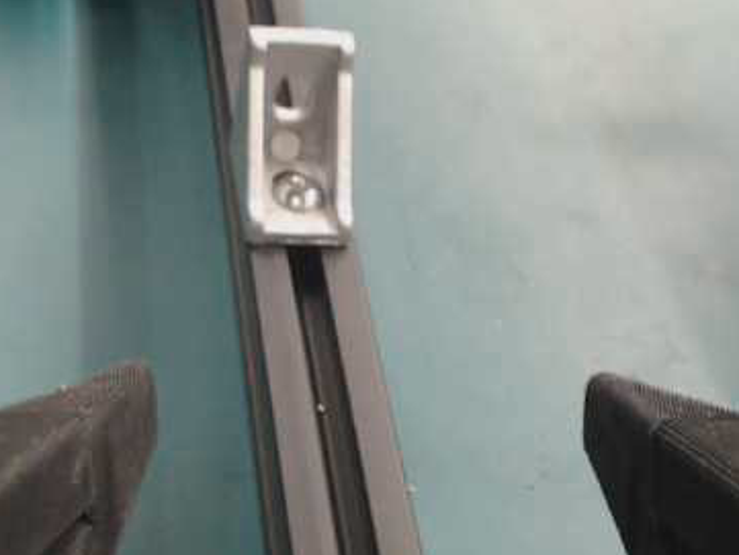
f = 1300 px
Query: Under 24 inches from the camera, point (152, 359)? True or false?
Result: True.
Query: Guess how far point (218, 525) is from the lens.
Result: Approx. 9.0 inches.
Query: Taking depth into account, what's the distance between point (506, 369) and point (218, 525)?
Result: Approx. 3.0 inches.
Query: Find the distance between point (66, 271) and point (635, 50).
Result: Approx. 7.5 inches.
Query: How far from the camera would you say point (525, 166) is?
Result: Approx. 12.9 inches.
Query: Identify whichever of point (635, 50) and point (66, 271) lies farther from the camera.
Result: Point (635, 50).
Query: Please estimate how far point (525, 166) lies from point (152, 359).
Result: Approx. 4.6 inches.
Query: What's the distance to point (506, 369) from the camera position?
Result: Approx. 10.7 inches.
